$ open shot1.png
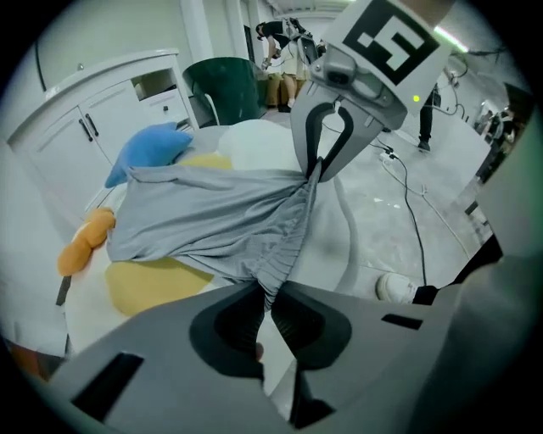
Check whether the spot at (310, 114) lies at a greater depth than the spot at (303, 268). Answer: no
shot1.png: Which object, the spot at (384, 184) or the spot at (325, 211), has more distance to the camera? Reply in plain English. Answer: For the spot at (384, 184) versus the spot at (325, 211), the deeper object is the spot at (384, 184).
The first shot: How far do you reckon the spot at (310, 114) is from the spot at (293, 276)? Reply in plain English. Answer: The distance from the spot at (310, 114) to the spot at (293, 276) is 0.183 m.
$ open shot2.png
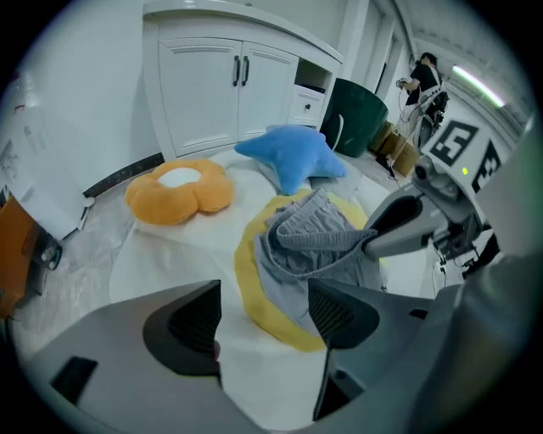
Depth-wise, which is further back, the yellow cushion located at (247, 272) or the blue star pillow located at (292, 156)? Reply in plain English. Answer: Comparing the blue star pillow located at (292, 156) and the yellow cushion located at (247, 272), the more distant object is the blue star pillow.
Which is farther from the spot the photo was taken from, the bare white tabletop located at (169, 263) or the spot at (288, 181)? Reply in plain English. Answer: Of the bare white tabletop located at (169, 263) and the spot at (288, 181), the camera is farther from the spot at (288, 181).
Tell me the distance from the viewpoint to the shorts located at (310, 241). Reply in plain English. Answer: The shorts located at (310, 241) lies at roughly 0.182 m from the camera.
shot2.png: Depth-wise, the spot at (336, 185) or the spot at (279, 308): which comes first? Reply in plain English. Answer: Out of the spot at (336, 185) and the spot at (279, 308), closest to the camera is the spot at (279, 308).
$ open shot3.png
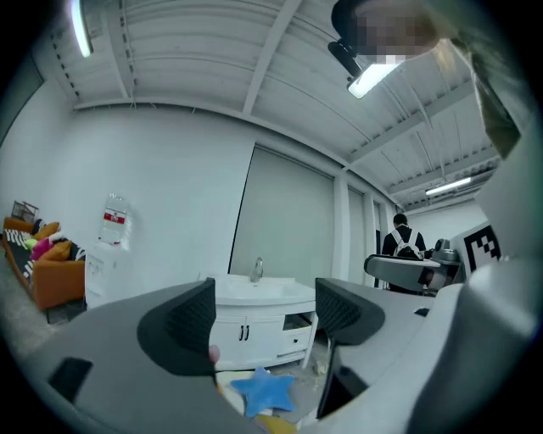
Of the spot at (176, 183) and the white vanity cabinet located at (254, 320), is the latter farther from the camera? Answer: no
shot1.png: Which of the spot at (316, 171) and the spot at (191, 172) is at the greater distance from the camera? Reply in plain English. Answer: As for the spot at (316, 171) and the spot at (191, 172), the farther away is the spot at (191, 172).
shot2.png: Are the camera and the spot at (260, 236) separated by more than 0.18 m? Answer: yes
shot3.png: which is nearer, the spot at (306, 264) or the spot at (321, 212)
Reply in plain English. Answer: Of the two, the spot at (306, 264) and the spot at (321, 212), the one nearest the camera is the spot at (306, 264).
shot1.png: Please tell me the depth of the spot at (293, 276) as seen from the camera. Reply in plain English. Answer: The range from the camera to the spot at (293, 276) is 0.144 m.
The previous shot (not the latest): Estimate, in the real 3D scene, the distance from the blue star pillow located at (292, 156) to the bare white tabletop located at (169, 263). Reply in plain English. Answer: The actual distance between the blue star pillow located at (292, 156) and the bare white tabletop located at (169, 263) is close to 0.379 m.
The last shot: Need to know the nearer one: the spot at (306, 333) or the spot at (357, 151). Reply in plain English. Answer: Between the spot at (306, 333) and the spot at (357, 151), the one more in the foreground is the spot at (306, 333).
